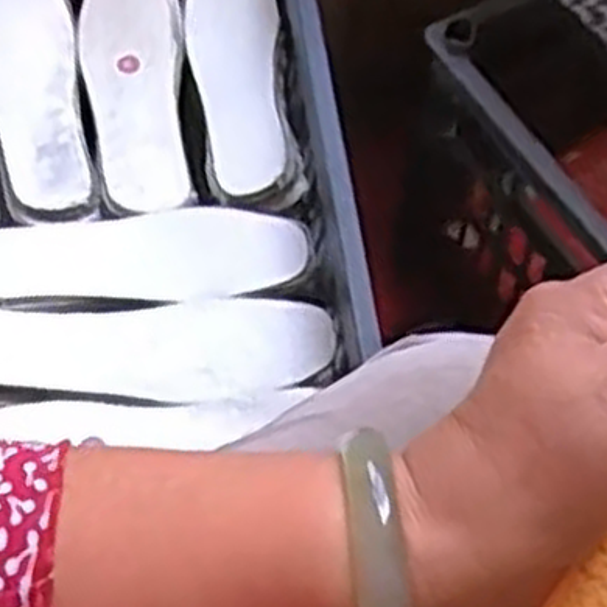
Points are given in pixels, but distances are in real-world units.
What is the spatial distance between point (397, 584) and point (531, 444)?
0.049 m

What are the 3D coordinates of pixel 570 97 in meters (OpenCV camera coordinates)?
(0.220, -0.169, 0.965)

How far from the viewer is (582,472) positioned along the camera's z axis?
11.30 inches

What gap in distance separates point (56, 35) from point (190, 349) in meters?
0.280

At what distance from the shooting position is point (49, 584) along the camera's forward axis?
295mm

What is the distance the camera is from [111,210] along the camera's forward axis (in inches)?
30.36

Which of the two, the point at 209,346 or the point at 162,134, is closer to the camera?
the point at 209,346

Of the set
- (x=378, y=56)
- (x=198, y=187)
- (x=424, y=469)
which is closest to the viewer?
(x=424, y=469)

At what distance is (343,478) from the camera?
0.308m

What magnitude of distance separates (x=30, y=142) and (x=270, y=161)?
162 millimetres

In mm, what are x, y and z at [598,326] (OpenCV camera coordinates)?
(79, 6, 310)

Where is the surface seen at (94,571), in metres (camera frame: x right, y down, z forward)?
(-0.054, 0.069, 0.296)

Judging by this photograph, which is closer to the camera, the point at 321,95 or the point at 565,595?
the point at 565,595

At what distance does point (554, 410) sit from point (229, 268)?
0.462 metres

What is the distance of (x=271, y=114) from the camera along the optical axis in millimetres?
794

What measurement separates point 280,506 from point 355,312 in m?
0.412

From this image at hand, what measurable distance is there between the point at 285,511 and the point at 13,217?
1.684 feet

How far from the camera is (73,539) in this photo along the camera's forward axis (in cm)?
30.0

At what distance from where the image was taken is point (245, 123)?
79.6cm

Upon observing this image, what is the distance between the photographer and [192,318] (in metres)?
0.715

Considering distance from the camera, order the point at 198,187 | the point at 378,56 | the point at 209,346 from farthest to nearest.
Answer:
the point at 378,56 → the point at 198,187 → the point at 209,346

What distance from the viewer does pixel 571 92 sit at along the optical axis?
959 mm

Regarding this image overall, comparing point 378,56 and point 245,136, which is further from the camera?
point 378,56
